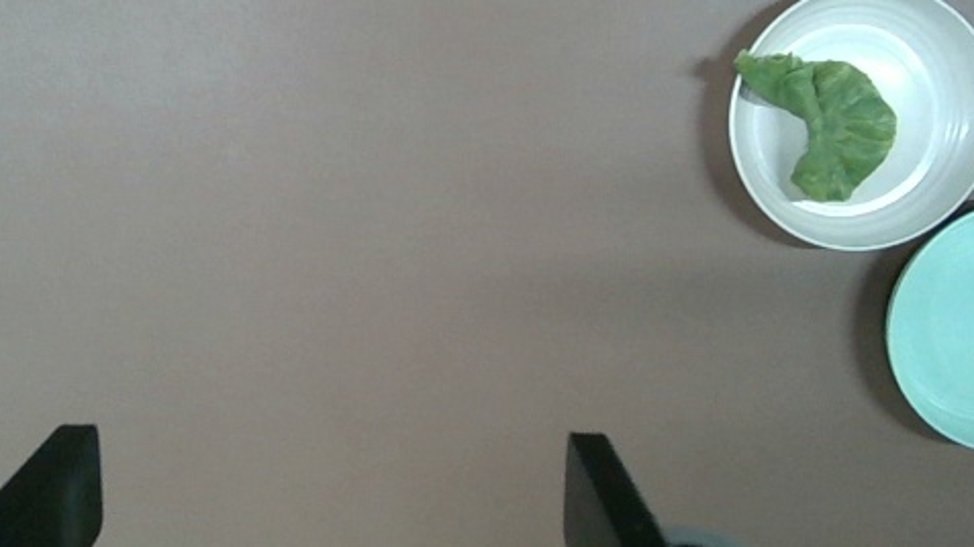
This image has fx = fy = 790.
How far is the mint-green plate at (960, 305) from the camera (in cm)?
62.3
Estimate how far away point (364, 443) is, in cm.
63.3
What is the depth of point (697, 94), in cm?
60.2
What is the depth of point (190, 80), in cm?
60.7
